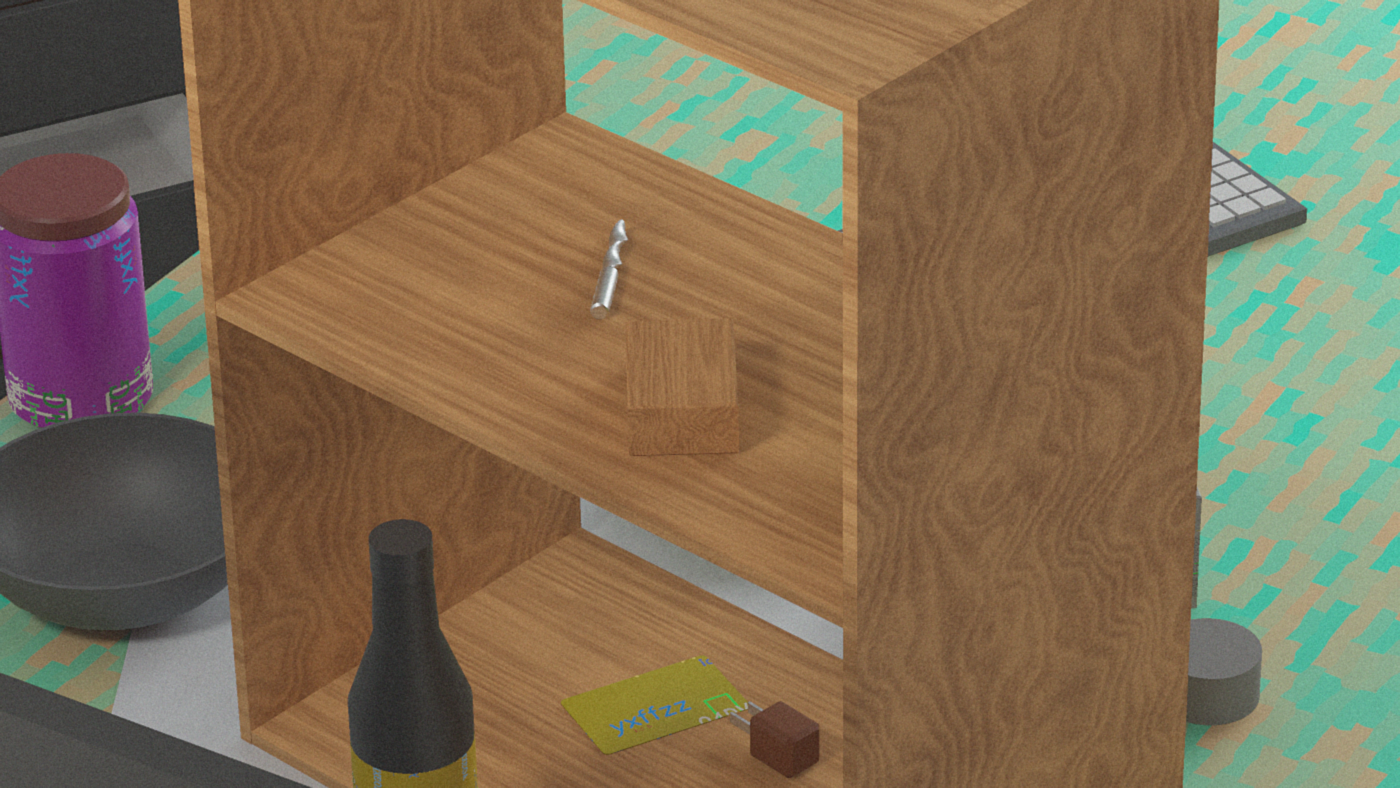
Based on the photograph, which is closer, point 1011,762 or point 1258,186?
point 1011,762

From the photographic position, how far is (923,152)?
203.8cm

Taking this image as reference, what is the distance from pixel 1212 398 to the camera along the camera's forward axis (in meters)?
2.779

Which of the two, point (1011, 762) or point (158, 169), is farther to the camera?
point (158, 169)

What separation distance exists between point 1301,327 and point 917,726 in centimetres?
71.7

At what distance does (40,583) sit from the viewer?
253.9cm

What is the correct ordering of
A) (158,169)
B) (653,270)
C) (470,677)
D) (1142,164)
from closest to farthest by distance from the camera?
(1142,164)
(653,270)
(470,677)
(158,169)

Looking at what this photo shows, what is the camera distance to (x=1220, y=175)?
2962 millimetres

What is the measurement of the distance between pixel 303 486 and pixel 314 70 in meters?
0.232

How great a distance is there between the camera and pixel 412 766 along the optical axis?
2.296m

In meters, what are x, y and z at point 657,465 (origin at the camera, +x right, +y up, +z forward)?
(-0.020, -0.033, 2.238)

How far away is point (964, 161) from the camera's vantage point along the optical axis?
81.26 inches

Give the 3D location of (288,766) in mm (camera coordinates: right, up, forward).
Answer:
(-213, -193, 2496)

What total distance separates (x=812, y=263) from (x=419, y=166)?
21.3 cm

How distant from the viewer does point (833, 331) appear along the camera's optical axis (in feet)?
7.658

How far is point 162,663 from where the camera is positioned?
8.447 ft

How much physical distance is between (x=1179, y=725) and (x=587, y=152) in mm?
424

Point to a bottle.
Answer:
(409, 676)
